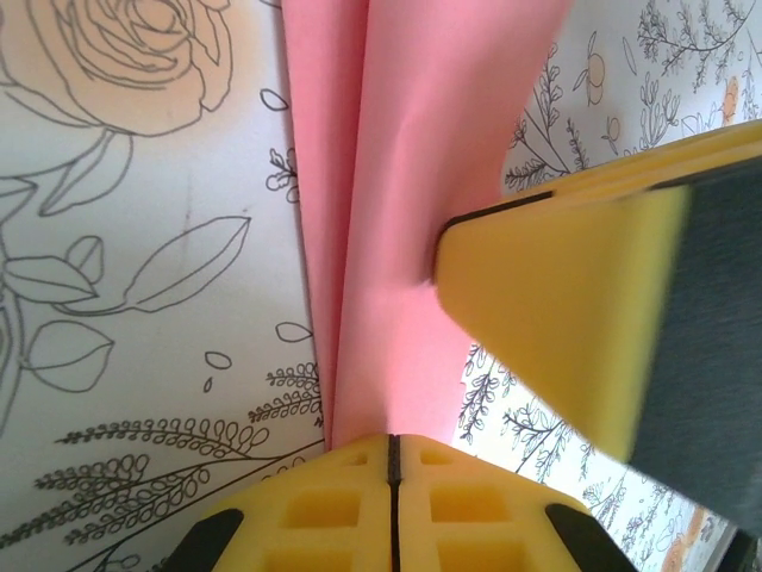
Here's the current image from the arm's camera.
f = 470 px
To touch the pink paper @ column 448, row 66, the robot must shift its gripper 10mm right, 71mm up and 27mm forward.
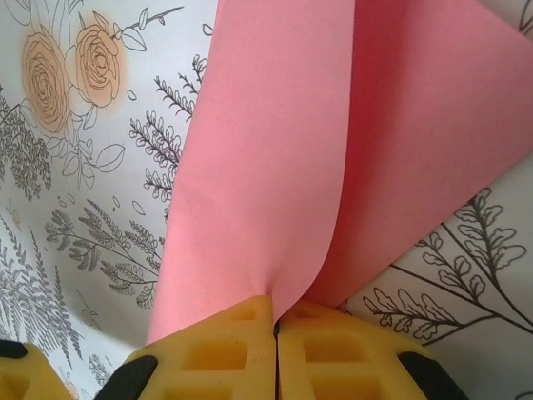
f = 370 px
To touch the pink sheet @ column 454, row 95, the robot must shift its gripper 28mm right, 58mm up and 11mm back.
